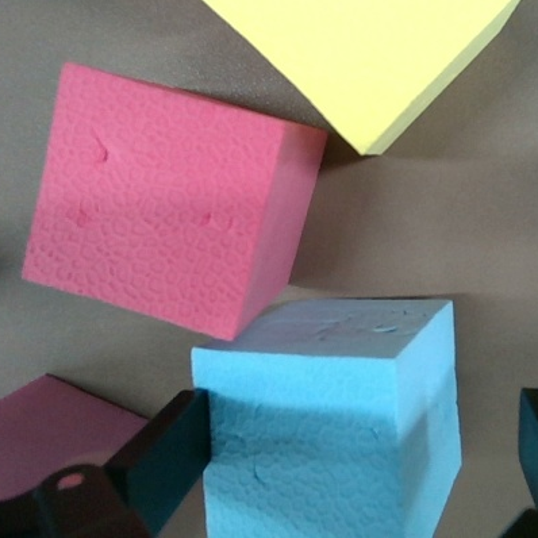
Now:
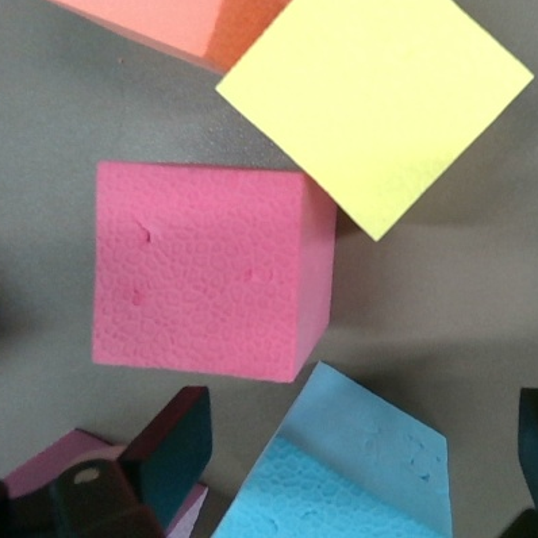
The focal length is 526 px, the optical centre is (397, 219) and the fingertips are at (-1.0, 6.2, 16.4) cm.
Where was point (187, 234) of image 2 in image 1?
[148, 161]
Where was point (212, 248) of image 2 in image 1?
[173, 182]
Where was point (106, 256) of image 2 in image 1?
[55, 167]
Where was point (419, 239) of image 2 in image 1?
[408, 175]
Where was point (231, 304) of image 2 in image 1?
[182, 246]
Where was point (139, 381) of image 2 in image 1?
[104, 322]
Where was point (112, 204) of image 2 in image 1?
[72, 112]
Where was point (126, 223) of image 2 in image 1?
[84, 136]
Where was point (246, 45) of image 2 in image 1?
out of view
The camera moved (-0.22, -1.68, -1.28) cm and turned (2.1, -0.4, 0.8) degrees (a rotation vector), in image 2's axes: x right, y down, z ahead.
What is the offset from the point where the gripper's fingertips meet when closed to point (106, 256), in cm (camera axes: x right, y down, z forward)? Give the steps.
Same point in image 1: (55, 167)
Lens distortion: small
Without the rotation = (55, 167) rotated by (-2.1, 0.4, -0.8) degrees = (61, 191)
Shift in y = 191 − 256 = -65 px
Pixels from centre = 191 − 219 = -28 px
Depth = (focal length × move down − pixels from centre × move ahead) / shift = (526 × (-1.68) − (-28) × (-1.28)) / (-65) = (-883.68 − 35.84) / (-65) = -919.52 / (-65) = 14.1 cm
Right of the camera = (x − centre x) × depth / focal length = (106 − 397) × 14.1 / 526 = -7.8 cm
Down from the camera = (y − centre y) × depth / focal length = (256 − 219) × 14.1 / 526 = 1.0 cm
From the fingertips = (right, down, depth) − fingertips = (-7.8, 1.0, 14.1) − (-1.0, 6.2, 16.4) = (-6.8, -5.2, -2.3) cm
Between the fingers? no
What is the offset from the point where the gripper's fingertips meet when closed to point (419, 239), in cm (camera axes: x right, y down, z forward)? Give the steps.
Same point in image 1: (408, 175)
Lens distortion: small
Without the rotation = (408, 175) rotated by (-2.1, 0.4, -0.8) degrees = (411, 194)
Shift in y = 194 − 239 = -45 px
Pixels from centre = 194 − 219 = -25 px
Depth = (focal length × move down − pixels from centre × move ahead) / shift = (526 × (-1.68) − (-25) × (-1.28)) / (-45) = (-883.68 − 32) / (-45) = -915.68 / (-45) = 20.3 cm
Right of the camera = (x − centre x) × depth / focal length = (419 − 397) × 20.3 / 526 = 0.8 cm
Down from the camera = (y − centre y) × depth / focal length = (239 − 219) × 20.3 / 526 = 0.8 cm
From the fingertips = (right, down, depth) − fingertips = (0.8, 0.8, 20.3) − (-1.0, 6.2, 16.4) = (1.8, -5.4, 3.9) cm
Between the fingers? no
